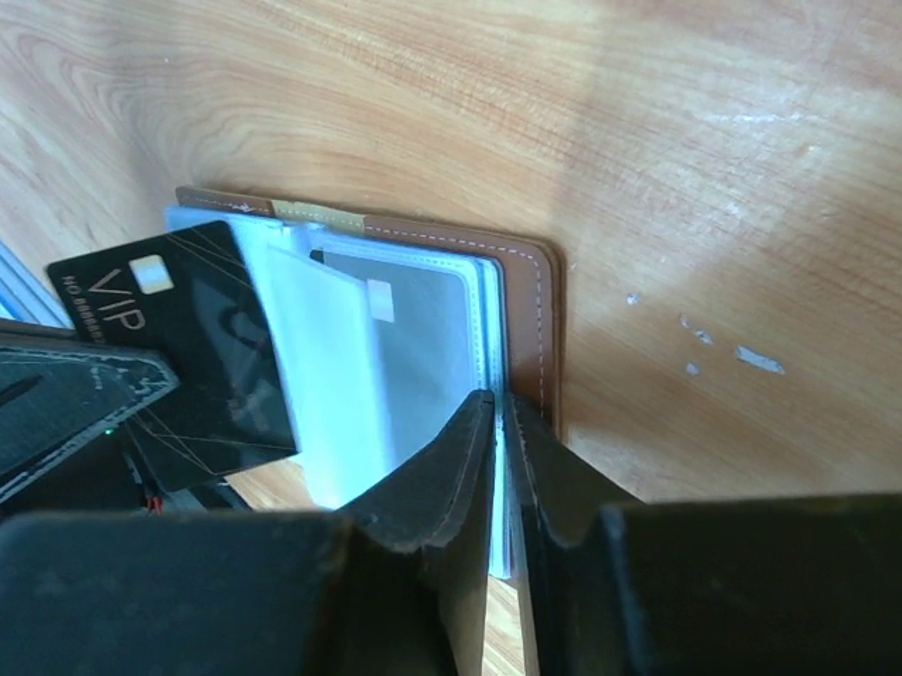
Question: Would you be wrong to say the black credit card at (157, 295) is in neither the centre nor the left of the picture?
Answer: Yes.

Question: Answer false or true: in the wrist camera view, the gripper is to the right of the black credit card at (157, 295).
Answer: True.

